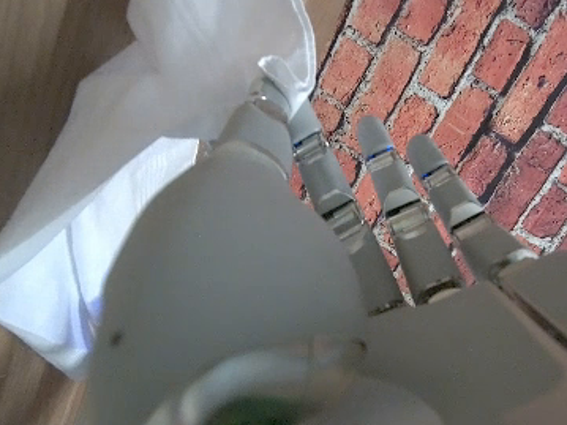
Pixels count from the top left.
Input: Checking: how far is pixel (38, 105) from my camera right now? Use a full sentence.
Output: Measured from the camera, pixel (38, 105) is 200 millimetres away.
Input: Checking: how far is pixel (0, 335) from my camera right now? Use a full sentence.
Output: Measured from the camera, pixel (0, 335) is 261 millimetres away.
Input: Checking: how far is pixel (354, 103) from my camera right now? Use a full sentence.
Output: Measured from the camera, pixel (354, 103) is 605 millimetres away.
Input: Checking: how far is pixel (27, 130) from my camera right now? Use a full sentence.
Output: Measured from the camera, pixel (27, 130) is 202 millimetres away.
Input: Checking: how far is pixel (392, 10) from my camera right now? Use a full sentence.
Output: Measured from the camera, pixel (392, 10) is 565 millimetres away.
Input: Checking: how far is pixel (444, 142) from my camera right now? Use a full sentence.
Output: Measured from the camera, pixel (444, 142) is 575 millimetres away.
